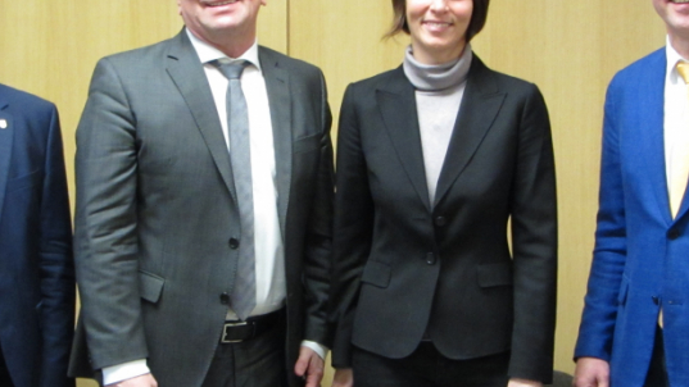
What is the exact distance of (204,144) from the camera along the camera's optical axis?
7.26 feet

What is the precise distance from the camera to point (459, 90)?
2435mm

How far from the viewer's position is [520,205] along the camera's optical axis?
2.38 meters

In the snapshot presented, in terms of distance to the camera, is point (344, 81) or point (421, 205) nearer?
point (421, 205)

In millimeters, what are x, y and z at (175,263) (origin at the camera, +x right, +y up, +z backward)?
(-372, -153, -2192)

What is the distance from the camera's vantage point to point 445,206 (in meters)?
2.32

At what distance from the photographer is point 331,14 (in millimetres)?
3400

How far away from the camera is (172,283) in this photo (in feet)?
7.19

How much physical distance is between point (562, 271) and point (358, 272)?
1190 millimetres

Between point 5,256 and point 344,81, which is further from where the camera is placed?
point 344,81

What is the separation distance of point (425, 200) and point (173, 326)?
0.64 metres

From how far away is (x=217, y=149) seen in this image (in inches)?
87.1

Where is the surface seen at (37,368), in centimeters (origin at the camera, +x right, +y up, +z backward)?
(-75, -43, -241)

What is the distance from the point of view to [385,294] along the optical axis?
236cm

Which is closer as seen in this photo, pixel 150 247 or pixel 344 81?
pixel 150 247

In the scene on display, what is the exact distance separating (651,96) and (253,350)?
104cm

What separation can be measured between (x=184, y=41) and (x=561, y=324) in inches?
68.6

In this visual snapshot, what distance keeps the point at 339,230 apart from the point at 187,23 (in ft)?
1.99

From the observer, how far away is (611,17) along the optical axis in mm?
3385

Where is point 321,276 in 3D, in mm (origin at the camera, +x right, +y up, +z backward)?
(-56, -201, -2432)

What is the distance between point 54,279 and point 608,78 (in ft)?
6.37
